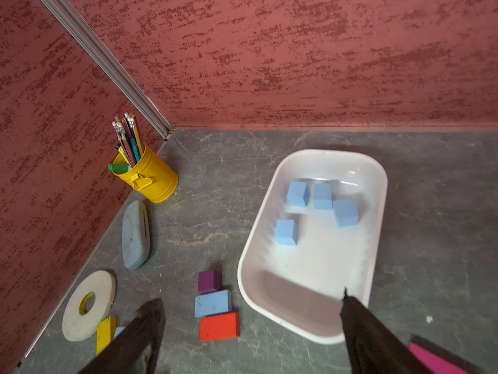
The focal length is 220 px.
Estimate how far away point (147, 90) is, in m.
0.637
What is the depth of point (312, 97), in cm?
43.3
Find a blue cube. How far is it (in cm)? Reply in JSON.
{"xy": [287, 226], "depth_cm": 34.6}
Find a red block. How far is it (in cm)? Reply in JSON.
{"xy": [219, 326], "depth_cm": 32.6}
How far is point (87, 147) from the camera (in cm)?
57.2
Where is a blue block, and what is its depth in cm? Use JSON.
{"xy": [212, 303], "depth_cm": 34.7}
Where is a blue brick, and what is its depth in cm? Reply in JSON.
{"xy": [321, 189], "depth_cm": 35.5}
